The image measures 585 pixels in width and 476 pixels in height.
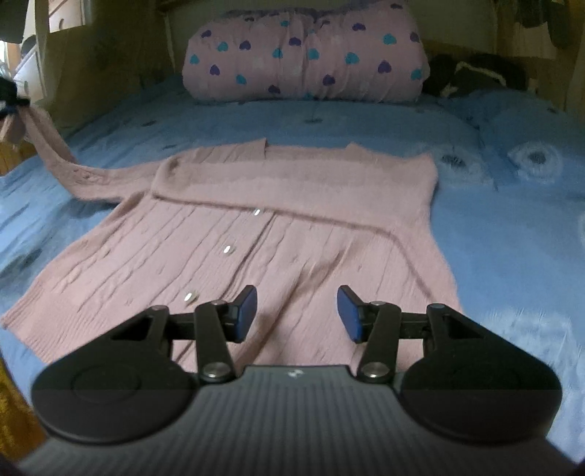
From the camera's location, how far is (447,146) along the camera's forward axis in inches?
18.50

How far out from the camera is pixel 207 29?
77.9 cm

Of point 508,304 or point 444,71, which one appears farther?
point 444,71

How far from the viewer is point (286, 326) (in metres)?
0.190

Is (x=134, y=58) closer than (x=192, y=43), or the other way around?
(x=192, y=43)

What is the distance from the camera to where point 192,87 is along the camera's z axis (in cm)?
88.9

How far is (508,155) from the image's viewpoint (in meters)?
0.385

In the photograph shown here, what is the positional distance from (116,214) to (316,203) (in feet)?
0.924

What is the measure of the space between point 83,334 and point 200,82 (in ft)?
3.131

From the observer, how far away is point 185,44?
1295mm

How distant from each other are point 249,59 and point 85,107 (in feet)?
2.807

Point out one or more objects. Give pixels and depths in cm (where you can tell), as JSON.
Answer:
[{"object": "pink cable-knit cardigan", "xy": [256, 234]}, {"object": "blue bed sheet", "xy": [494, 227], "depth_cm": 26.5}, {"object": "blue pillow", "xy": [527, 121]}]

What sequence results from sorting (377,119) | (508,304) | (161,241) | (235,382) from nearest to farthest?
(235,382) < (508,304) < (161,241) < (377,119)

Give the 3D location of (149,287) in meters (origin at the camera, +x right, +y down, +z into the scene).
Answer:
(-0.141, 0.056, 0.228)

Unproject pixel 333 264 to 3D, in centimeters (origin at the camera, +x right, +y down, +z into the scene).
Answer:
(3.3, 3.2, 24.2)

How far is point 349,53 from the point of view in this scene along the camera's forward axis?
0.691 meters

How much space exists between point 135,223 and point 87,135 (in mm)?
882

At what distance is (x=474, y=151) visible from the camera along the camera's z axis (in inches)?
17.98
